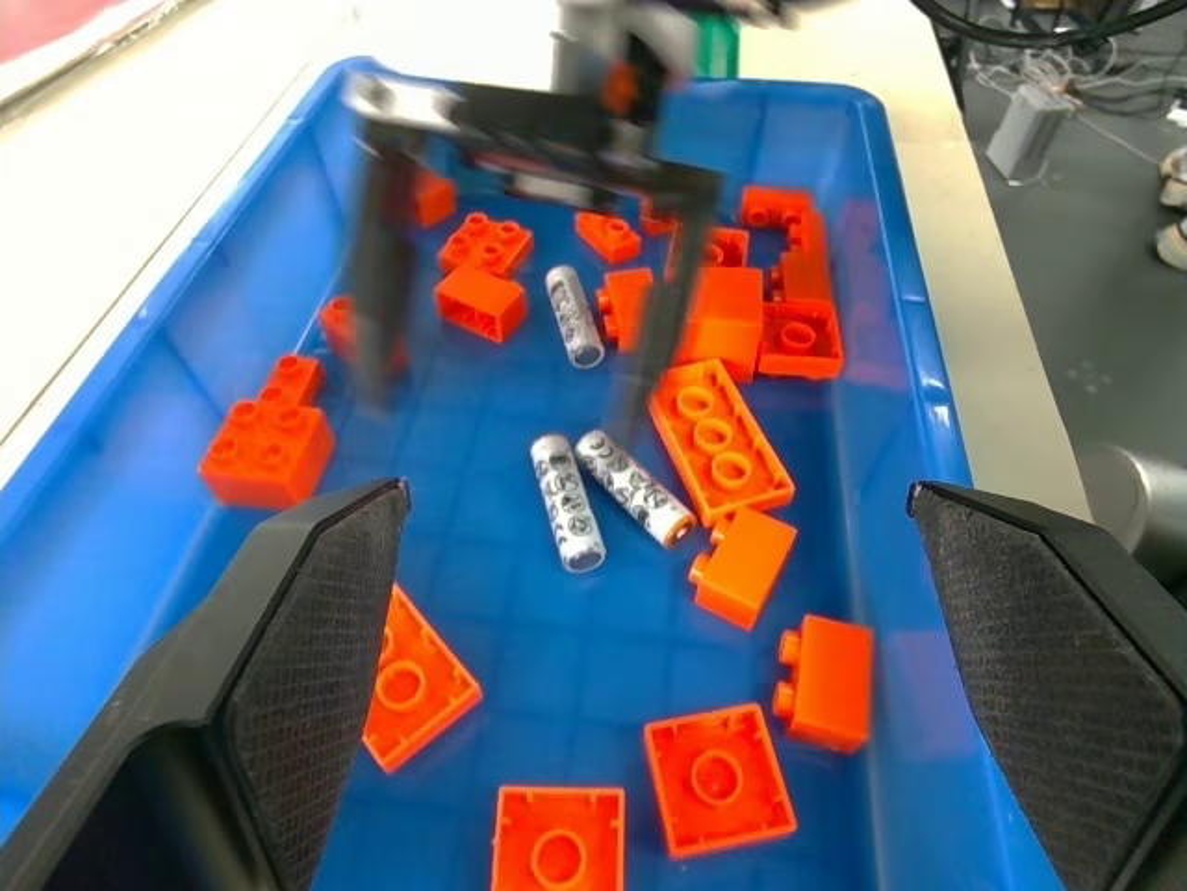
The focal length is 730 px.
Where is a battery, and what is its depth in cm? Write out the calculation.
Location: (637, 490)
Endpoints: (584, 436), (683, 535)
Apparent size = √((683 - 584)² + (535 - 436)²) = 140 px
Real size ≈ 4.5 cm
Distance = focal length · real size / apparent size = 730 · 4.5 / 140 = 23.5 cm
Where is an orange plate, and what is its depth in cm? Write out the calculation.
Location: (724, 797)
Endpoints: (657, 793), (778, 766)
Apparent size = √((778 - 657)² + (793 - 766)²) = 124 px
Real size ≈ 2.9 cm
Distance = focal length · real size / apparent size = 730 · 2.9 / 124 = 17.1 cm
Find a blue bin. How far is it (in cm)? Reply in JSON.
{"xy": [117, 539], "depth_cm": 19.2}
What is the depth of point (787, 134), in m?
0.301
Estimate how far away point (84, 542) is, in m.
0.181
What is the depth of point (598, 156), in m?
0.176
